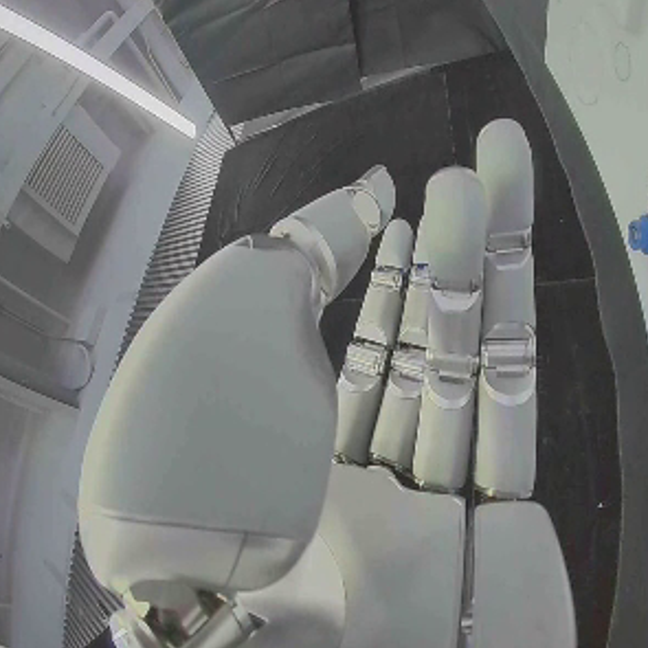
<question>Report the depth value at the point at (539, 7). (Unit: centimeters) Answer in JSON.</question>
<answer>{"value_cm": 20.8}</answer>
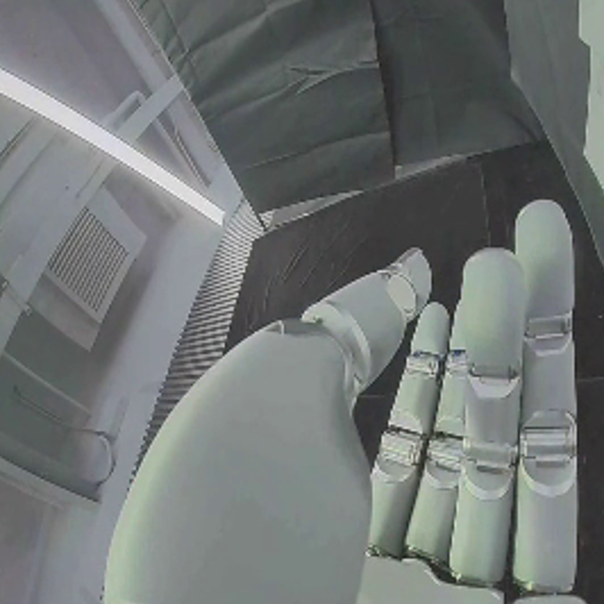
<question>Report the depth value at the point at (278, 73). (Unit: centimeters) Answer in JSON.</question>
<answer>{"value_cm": 102.0}</answer>
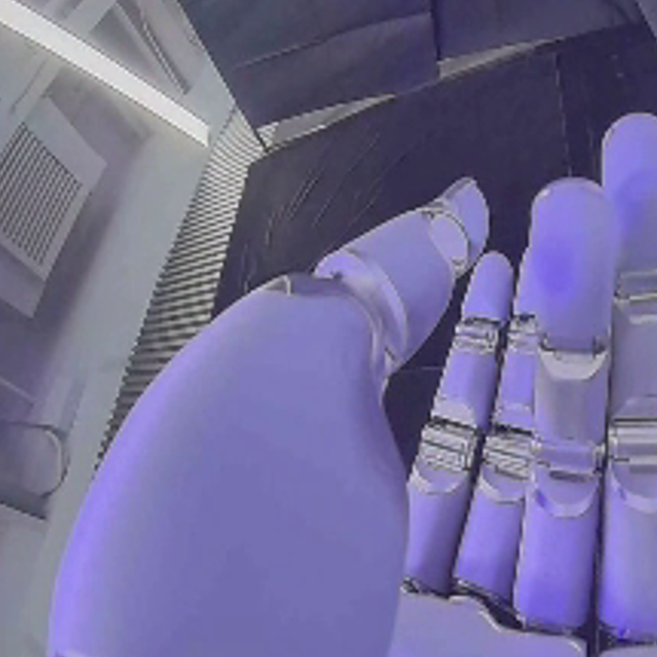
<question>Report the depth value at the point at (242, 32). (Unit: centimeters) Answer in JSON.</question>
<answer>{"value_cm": 114.2}</answer>
